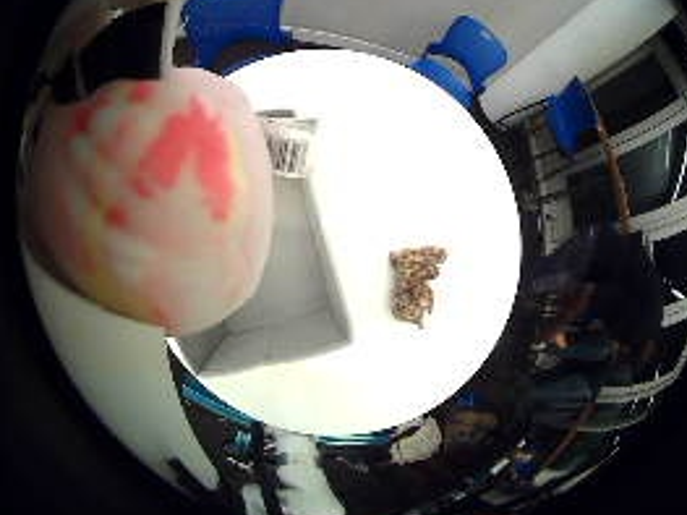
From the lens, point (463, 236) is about 477 millimeters away.
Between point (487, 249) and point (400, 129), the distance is 433 millimeters.
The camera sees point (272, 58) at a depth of 347 millimeters.
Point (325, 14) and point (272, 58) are 1441 millimeters apart.
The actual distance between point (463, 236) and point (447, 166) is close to 205 millimeters.
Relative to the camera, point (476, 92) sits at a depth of 807 millimeters.
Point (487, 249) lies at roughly 496 millimeters from the camera.
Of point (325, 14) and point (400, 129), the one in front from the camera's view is point (400, 129).
